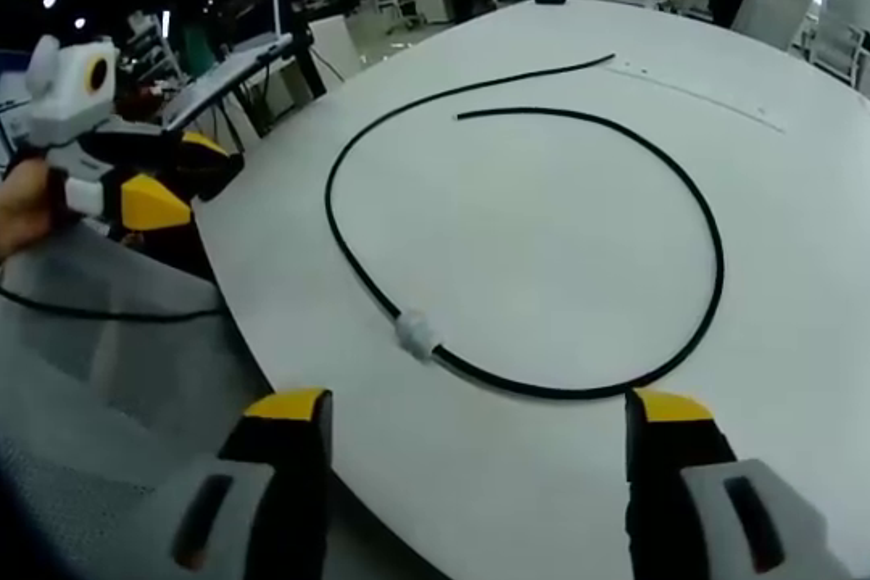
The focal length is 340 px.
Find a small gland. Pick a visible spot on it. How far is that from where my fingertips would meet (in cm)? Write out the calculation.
Where the fingertips would meet: at (491, 401), depth ≈ 12.5 cm
Small gland: at (416, 334), depth ≈ 21.6 cm
Ahead = object depth - fingertip depth = 21.6 - 12.5 = 9.1 cm
Right of the fingertips ≈ -4.7 cm
Down from the fingertips ≈ -0.4 cm
Total distance = √(ahead² + right² + down²) = √(9.1² + (-4.7)² + (-0.4)²) = 10.2 cm
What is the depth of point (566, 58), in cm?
49.2
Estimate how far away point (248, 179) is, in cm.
41.5
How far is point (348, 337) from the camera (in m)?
0.229
